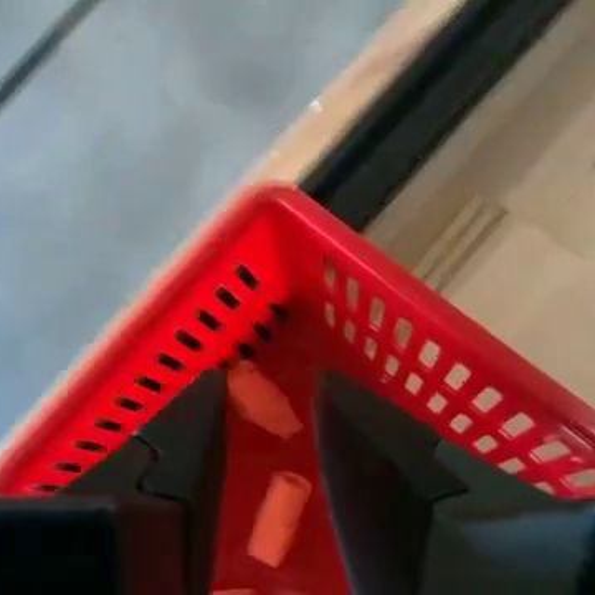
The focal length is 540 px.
how much do i slide the jaws over and up or down so they're lined up on the red bin at (x=392, y=314) 0.9 in to the right, 0.6 in up
What distance along the pointing axis separates the jaws from the red bin at (x=392, y=314)? 0.2 in
